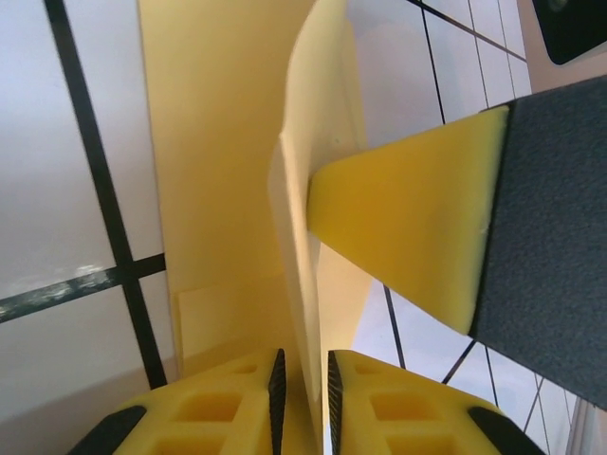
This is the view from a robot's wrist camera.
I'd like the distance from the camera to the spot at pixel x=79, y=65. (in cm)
Maybe 7.8 centimetres.
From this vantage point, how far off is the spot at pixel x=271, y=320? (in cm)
Maybe 10.9 centimetres.
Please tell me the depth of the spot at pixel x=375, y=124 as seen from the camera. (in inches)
It's roughly 6.5 inches from the lens.
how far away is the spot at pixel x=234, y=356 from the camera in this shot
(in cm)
Somewhere near 9.9 centimetres.
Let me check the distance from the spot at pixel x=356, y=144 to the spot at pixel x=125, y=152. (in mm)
That's roughly 93 millimetres.
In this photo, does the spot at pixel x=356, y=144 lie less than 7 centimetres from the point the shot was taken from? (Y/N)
N
